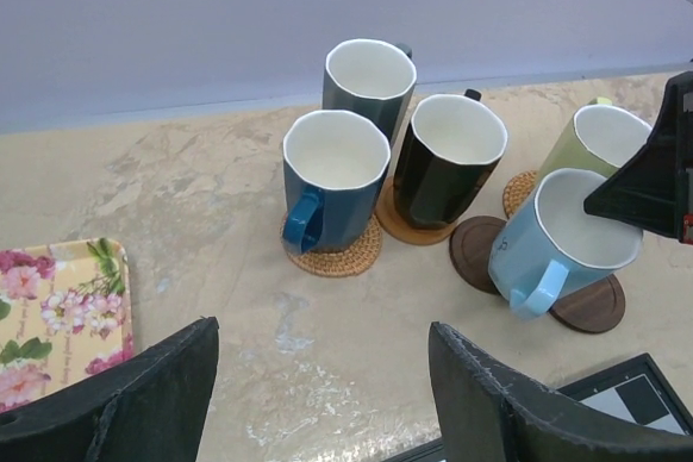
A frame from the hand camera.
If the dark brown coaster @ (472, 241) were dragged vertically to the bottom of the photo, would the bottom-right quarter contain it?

yes

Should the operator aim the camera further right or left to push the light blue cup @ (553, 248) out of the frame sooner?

left

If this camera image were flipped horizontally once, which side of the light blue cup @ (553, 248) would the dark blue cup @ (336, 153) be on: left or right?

right

